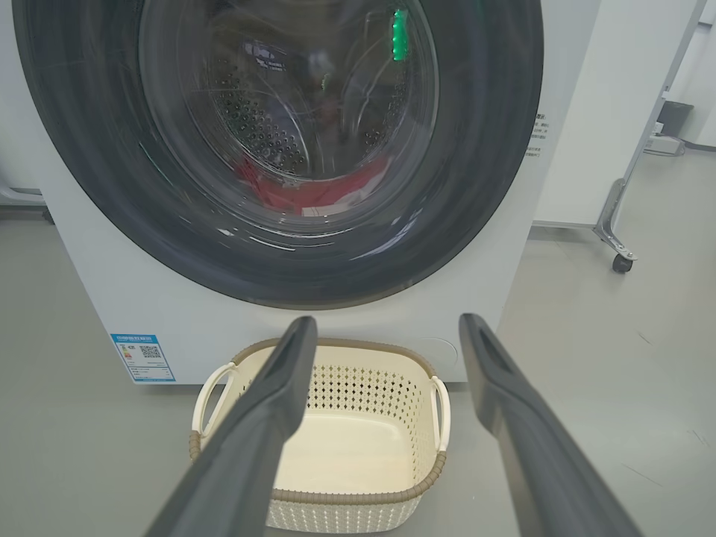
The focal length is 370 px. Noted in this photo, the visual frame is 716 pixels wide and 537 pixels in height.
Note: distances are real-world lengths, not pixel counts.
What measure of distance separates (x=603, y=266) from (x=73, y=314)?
140.5 centimetres

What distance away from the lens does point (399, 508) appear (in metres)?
0.370

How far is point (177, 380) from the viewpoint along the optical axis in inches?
23.97

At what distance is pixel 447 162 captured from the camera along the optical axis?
39.4 centimetres

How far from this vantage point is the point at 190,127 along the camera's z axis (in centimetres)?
43.4

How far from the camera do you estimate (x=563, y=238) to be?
4.062 feet

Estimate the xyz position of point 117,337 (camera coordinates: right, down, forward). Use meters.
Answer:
(-0.358, 0.104, 0.557)

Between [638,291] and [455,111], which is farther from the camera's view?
[638,291]

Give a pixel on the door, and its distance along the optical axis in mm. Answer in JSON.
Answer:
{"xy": [487, 149], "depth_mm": 374}

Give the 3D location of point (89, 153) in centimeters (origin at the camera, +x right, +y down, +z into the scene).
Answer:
(-27.5, -11.8, 39.0)

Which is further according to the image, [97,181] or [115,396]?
[115,396]

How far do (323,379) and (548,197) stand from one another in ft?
3.030

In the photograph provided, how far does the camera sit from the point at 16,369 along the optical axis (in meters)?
0.656

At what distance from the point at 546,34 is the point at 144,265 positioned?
1.732ft

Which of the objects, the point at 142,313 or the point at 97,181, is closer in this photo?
the point at 97,181

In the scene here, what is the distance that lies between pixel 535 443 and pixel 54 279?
1113mm

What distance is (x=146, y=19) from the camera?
1.201 feet

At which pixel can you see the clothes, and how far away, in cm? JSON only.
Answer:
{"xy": [293, 196], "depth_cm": 48.3}

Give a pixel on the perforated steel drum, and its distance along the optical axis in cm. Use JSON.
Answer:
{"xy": [254, 127], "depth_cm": 46.6}

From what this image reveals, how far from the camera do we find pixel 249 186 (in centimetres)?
48.1

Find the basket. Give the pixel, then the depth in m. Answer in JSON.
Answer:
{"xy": [352, 499], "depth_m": 0.346}
